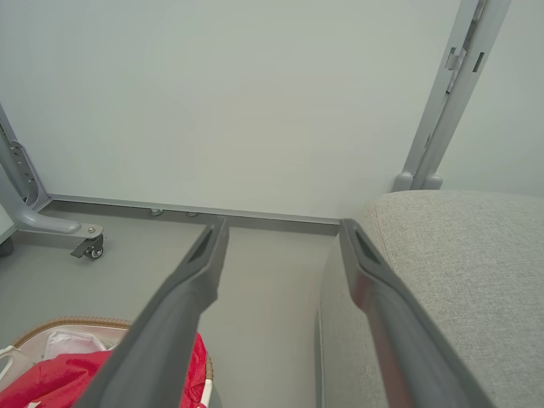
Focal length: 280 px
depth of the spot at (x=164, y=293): 7.4 centimetres
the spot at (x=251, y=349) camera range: 53.3 centimetres
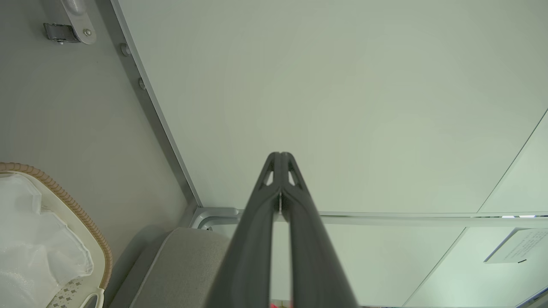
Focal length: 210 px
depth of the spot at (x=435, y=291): 113.5 centimetres
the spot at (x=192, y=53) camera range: 53.4 centimetres
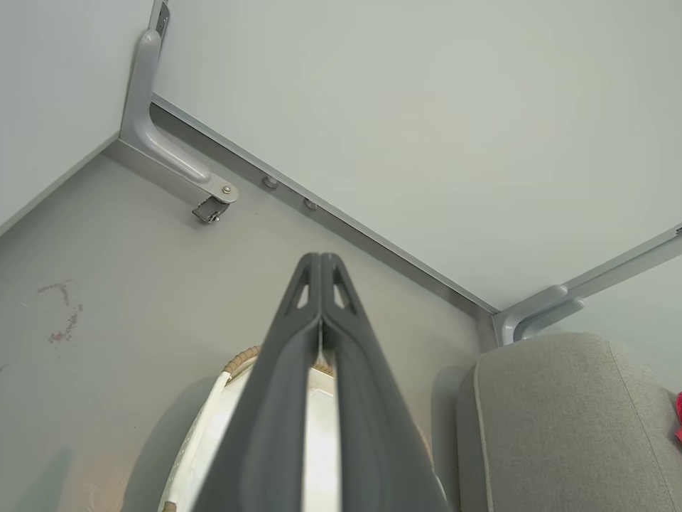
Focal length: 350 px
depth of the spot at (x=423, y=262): 81.8 centimetres
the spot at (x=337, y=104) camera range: 57.3 centimetres
